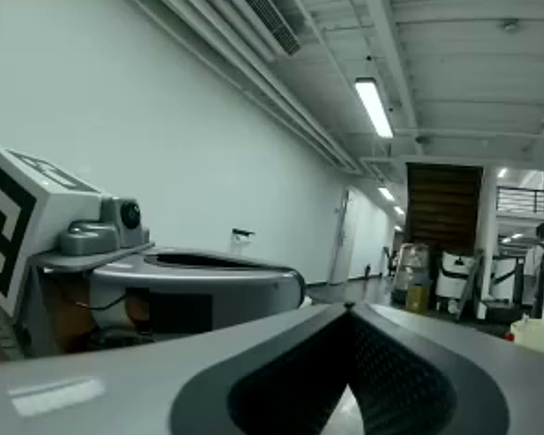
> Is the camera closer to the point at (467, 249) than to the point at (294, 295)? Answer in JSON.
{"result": false}
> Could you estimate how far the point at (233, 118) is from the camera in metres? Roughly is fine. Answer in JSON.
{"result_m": 2.7}
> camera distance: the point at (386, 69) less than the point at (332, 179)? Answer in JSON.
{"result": true}
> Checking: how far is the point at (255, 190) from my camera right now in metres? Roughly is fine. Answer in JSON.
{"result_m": 3.1}
